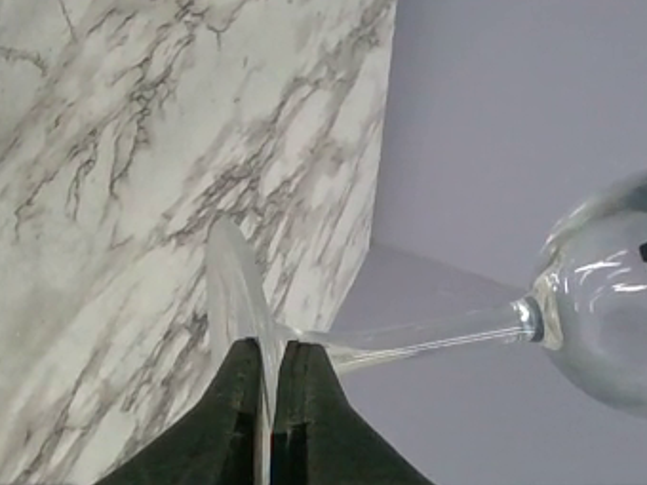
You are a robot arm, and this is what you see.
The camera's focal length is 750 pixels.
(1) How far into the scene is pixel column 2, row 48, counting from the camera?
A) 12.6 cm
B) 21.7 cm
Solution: B)
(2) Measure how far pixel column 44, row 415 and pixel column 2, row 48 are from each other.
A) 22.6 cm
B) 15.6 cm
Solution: B)
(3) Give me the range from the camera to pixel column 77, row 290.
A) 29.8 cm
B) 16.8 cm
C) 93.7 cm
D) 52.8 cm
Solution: A)
